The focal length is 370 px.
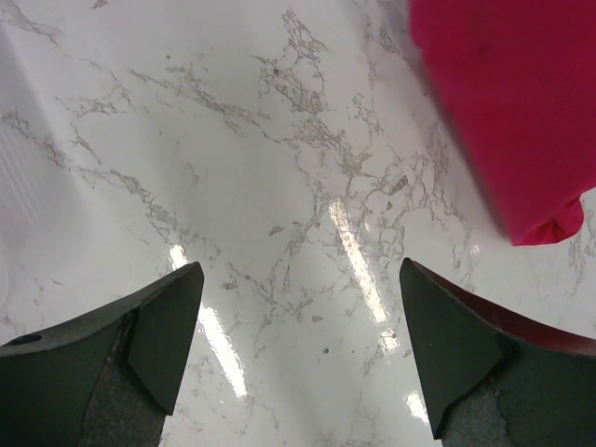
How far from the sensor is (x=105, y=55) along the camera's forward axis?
0.287 metres

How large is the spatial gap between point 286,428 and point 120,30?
0.375m

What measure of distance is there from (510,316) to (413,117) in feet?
0.969

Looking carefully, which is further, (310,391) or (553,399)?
(310,391)

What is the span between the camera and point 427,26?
310 millimetres

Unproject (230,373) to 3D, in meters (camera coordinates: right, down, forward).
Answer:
(-0.065, 0.134, 0.326)

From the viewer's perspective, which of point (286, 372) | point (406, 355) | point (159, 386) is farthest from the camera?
point (406, 355)

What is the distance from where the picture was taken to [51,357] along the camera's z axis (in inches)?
2.41

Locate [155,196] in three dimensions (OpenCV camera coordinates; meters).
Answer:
(-0.123, -0.024, 0.302)

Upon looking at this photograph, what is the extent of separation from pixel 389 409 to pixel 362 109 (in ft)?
0.973

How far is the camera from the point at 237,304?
324 millimetres

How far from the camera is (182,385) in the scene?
0.317m

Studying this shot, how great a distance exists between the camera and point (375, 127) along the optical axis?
1.127 feet

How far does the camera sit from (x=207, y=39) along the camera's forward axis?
0.304 meters

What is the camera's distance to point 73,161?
0.287 meters

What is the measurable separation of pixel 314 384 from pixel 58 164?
291mm

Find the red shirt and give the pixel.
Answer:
(503, 102)
